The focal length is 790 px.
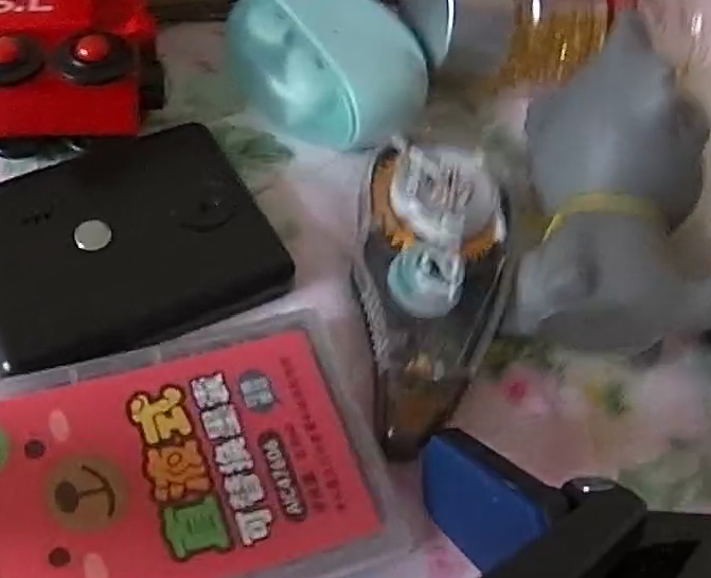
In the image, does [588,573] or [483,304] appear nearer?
[588,573]

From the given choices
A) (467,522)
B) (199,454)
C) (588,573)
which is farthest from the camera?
(199,454)

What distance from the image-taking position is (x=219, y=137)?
7.73 inches

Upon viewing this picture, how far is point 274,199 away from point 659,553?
4.95 inches

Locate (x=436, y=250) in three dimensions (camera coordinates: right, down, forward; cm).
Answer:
(1.8, -0.8, 17.9)

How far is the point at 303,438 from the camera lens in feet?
0.507

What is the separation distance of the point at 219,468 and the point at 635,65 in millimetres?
123

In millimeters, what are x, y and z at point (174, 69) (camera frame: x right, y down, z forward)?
(-48, -60, 207)

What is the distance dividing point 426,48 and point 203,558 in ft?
0.472

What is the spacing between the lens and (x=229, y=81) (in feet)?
0.682

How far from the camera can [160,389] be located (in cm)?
15.2

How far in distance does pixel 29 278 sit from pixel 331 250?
0.069m

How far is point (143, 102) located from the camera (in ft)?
0.586

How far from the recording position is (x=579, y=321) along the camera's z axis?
0.159m

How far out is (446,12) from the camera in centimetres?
19.6

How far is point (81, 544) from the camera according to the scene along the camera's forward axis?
5.24 inches

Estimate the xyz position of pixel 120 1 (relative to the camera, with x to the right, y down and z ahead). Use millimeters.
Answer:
(-58, -74, 187)

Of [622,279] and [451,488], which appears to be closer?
[451,488]

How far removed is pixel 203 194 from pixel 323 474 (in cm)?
6.9

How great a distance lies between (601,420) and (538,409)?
17mm

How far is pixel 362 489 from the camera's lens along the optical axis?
0.153 m

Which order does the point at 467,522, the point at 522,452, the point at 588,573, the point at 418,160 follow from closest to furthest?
the point at 588,573, the point at 467,522, the point at 522,452, the point at 418,160

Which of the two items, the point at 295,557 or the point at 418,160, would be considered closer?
the point at 295,557
